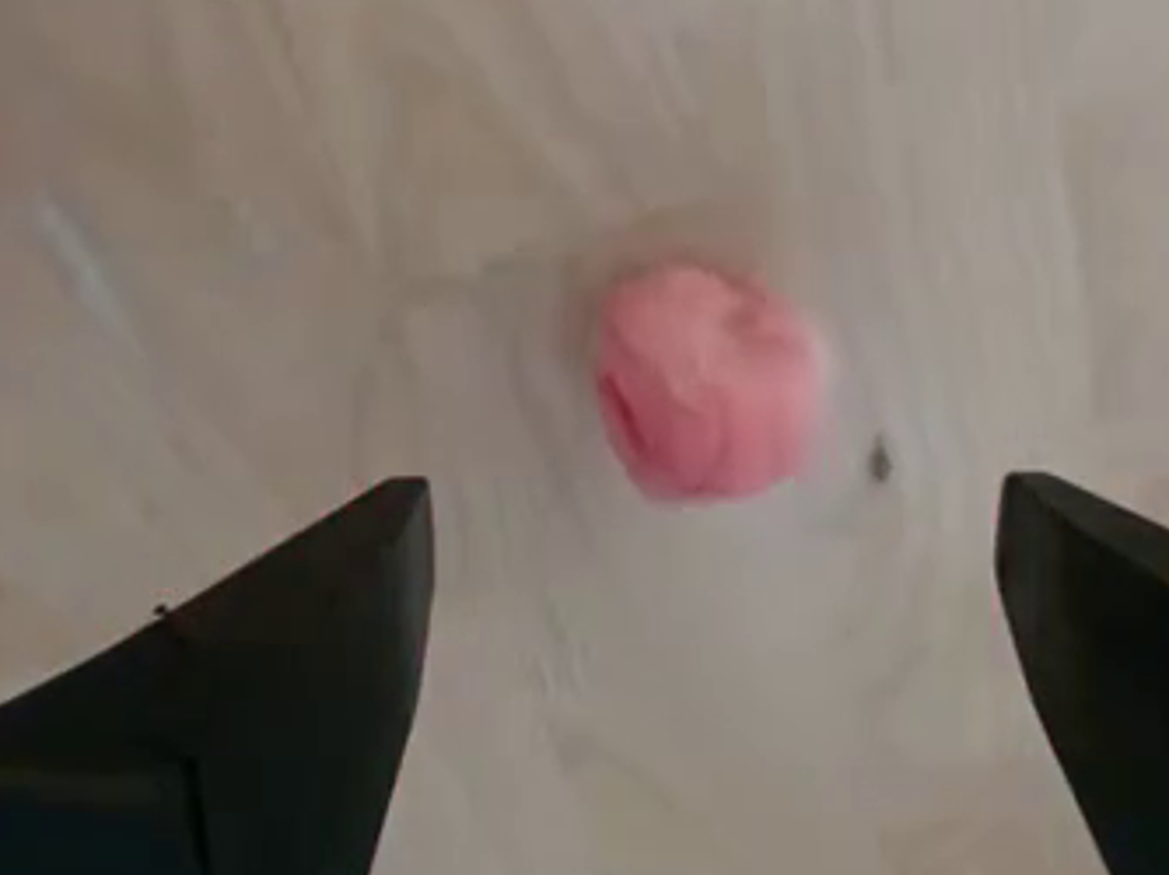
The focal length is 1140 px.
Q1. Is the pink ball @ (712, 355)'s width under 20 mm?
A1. Nope.

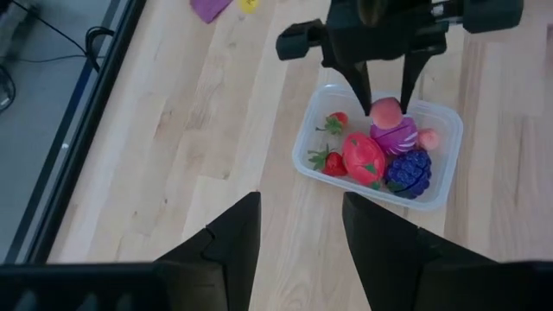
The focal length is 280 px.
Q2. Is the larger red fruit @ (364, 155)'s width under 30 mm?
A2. Nope.

